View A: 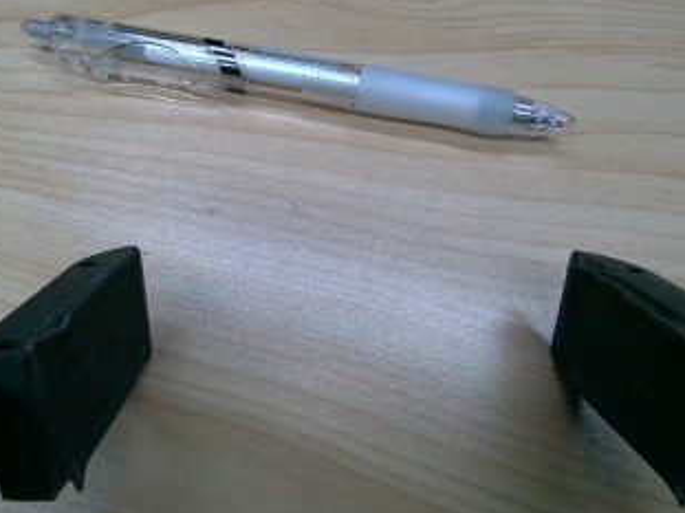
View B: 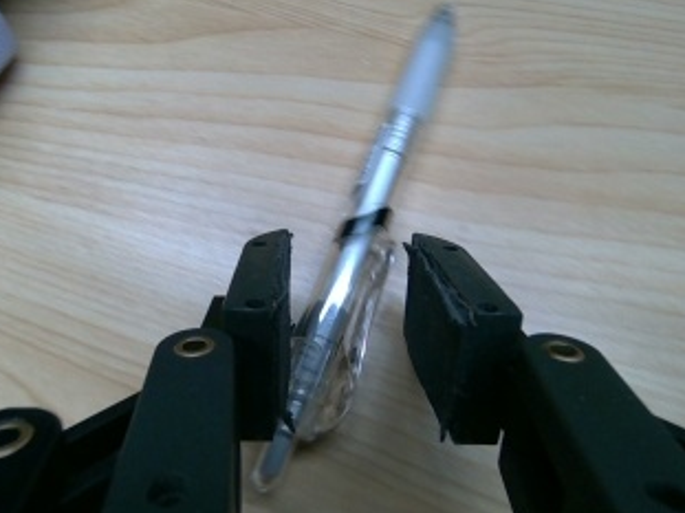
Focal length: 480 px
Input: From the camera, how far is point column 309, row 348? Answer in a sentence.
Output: Relative to the camera, point column 309, row 348 sits at a depth of 8.8 cm.
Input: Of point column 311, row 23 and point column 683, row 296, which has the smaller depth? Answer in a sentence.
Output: Looking at point column 311, row 23 and point column 683, row 296, the camera sits closer to point column 683, row 296.
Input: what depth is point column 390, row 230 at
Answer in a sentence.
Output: Relative to the camera, point column 390, row 230 sits at a depth of 12.4 cm.
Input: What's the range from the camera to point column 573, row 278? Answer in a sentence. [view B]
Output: The distance from the camera to point column 573, row 278 comes out to 12.2 cm.
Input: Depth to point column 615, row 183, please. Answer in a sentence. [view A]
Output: Point column 615, row 183 has a depth from the camera of 12.3 cm.
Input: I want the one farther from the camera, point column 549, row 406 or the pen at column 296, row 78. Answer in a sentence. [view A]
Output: Comparing how far point column 549, row 406 and the pen at column 296, row 78 are from the camera, the farther is the pen at column 296, row 78.
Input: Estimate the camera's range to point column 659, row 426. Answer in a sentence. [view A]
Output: Point column 659, row 426 appears at a camera distance of 7.1 cm.
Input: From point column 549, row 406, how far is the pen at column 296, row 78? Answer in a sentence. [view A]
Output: Between point column 549, row 406 and the pen at column 296, row 78, the distance is 9.5 cm.
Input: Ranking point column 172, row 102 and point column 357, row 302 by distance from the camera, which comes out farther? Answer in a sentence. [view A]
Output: From the camera's viewpoint, the farther of point column 172, row 102 and point column 357, row 302 is point column 172, row 102.
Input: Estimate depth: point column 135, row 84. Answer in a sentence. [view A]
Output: The depth at point column 135, row 84 is 13.0 cm.
